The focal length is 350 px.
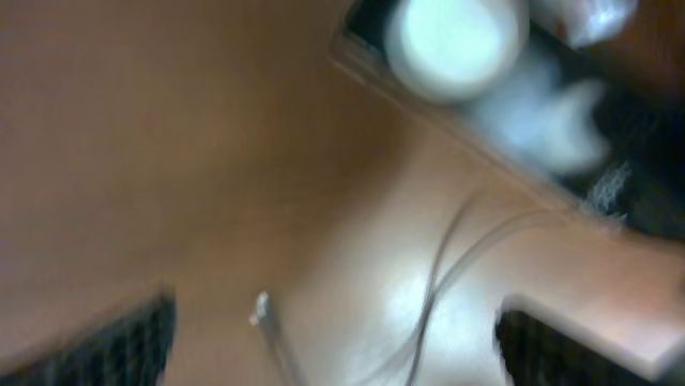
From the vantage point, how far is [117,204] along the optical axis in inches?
8.75

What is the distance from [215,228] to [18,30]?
161mm

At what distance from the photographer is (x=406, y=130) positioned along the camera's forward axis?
323 mm

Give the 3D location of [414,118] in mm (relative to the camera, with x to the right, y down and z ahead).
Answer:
(67, -70, 327)

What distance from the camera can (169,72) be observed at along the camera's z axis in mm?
235

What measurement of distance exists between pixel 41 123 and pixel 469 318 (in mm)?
392

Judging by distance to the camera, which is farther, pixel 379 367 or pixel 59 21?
pixel 379 367

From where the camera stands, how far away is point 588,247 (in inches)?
18.21

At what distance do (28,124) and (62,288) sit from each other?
0.327 ft

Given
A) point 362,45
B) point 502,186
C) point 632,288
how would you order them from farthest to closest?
point 632,288
point 502,186
point 362,45

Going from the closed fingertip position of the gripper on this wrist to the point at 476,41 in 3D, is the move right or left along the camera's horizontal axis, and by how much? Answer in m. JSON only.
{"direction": "right", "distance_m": 0.060}

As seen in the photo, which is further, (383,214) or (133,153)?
(383,214)

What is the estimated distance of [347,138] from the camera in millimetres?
296

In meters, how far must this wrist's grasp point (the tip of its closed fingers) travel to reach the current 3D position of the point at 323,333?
0.212

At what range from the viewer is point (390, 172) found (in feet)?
1.034

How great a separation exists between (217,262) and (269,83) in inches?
5.46

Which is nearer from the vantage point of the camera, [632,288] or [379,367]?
[379,367]

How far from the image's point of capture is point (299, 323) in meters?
0.279

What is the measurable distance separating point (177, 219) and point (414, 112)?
0.730 ft

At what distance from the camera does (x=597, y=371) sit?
6.3 centimetres

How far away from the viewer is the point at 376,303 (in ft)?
1.024

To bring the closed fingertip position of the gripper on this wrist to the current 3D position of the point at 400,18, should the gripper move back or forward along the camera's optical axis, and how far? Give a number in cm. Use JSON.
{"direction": "forward", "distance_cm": 5.5}

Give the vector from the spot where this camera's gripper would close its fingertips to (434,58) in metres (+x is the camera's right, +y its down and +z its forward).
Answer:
(0.041, -0.093, 0.057)

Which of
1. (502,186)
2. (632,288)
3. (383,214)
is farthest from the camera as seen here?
(632,288)

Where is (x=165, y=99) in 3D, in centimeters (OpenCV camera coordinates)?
(-12.0, -6.4, 23.4)

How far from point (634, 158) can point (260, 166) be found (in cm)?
22.3

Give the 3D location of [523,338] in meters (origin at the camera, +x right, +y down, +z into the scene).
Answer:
(0.046, 0.036, 0.087)
